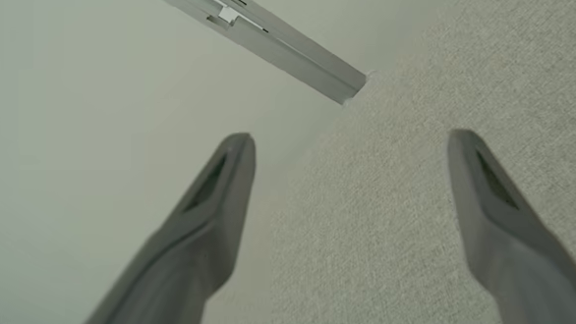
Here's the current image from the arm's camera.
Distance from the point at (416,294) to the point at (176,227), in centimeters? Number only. 20.1
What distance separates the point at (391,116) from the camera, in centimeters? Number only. 37.1
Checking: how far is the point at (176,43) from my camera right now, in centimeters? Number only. 77.6
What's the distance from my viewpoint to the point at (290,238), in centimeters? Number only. 42.7
